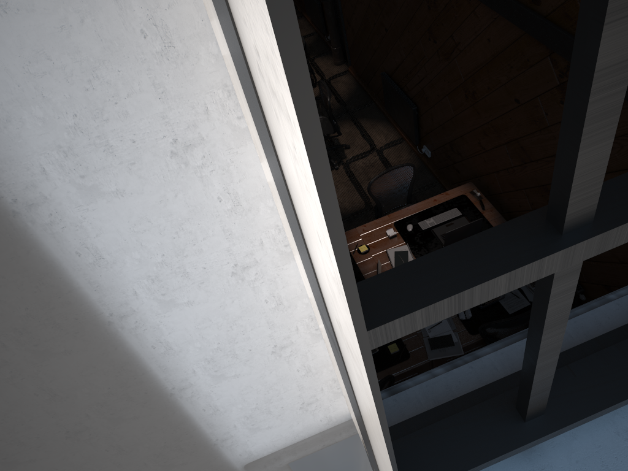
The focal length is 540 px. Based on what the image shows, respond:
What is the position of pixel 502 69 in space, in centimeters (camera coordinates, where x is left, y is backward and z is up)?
(-161, -464, 141)

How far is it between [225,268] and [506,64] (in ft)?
13.4

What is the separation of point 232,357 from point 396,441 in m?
0.54

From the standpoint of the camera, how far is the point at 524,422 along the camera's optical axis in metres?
1.52

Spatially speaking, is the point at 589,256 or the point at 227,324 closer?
the point at 589,256

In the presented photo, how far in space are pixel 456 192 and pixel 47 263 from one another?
5234 millimetres

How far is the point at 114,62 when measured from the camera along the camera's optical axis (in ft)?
2.77

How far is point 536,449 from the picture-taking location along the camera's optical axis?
1.70 metres

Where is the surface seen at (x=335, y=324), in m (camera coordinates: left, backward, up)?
(-0.03, -0.74, -0.12)

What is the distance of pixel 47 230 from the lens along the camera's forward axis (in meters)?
1.01

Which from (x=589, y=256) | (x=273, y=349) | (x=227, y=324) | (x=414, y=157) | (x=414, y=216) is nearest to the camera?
(x=589, y=256)

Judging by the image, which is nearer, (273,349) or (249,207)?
(249,207)

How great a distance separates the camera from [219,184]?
41.9 inches

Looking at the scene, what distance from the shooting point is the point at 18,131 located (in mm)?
867

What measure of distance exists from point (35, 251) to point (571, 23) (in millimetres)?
3698

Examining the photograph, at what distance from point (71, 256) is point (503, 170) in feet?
16.1

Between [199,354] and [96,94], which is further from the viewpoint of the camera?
[199,354]

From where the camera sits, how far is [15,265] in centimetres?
103

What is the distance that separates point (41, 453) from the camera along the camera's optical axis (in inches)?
57.5

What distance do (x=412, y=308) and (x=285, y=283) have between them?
0.47 meters

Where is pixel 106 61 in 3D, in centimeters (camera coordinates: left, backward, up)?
(32, -84, 27)

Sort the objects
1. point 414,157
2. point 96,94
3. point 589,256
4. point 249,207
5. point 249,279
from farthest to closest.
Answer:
point 414,157, point 249,279, point 249,207, point 589,256, point 96,94

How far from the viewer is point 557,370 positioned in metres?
1.60
